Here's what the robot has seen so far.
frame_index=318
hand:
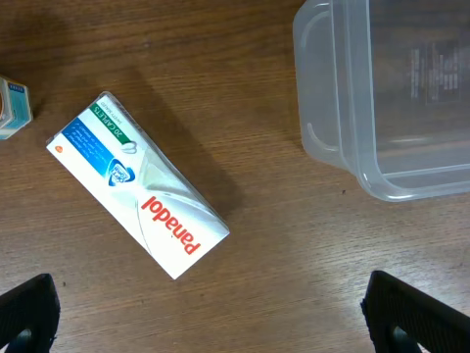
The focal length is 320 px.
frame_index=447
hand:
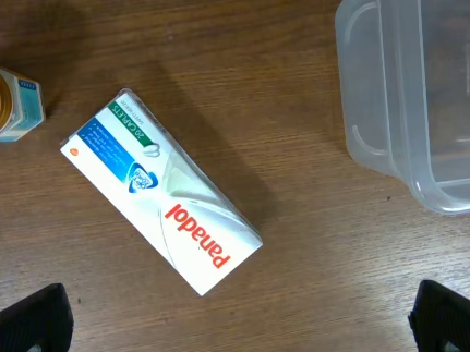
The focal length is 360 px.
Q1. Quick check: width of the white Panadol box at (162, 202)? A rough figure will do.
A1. around 5 centimetres

